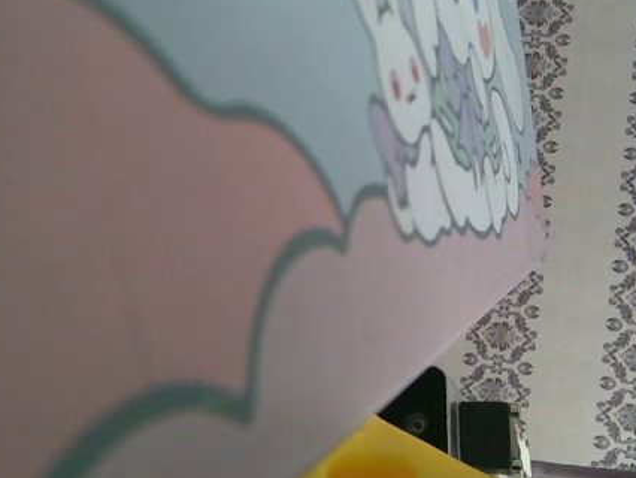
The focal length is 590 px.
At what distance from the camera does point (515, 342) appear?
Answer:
64.7 cm
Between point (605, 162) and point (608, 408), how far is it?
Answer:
25.3 cm
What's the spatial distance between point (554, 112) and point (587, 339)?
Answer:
24.2 cm
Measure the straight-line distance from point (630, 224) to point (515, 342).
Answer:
16.9 cm
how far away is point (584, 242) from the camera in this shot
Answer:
64.3 cm
